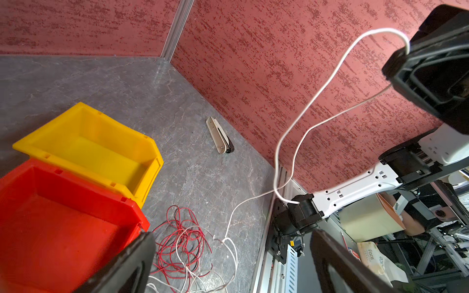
Is the yellow bin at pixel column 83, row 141 within a radius of 20 centimeters around the gripper fingertips? -> No.
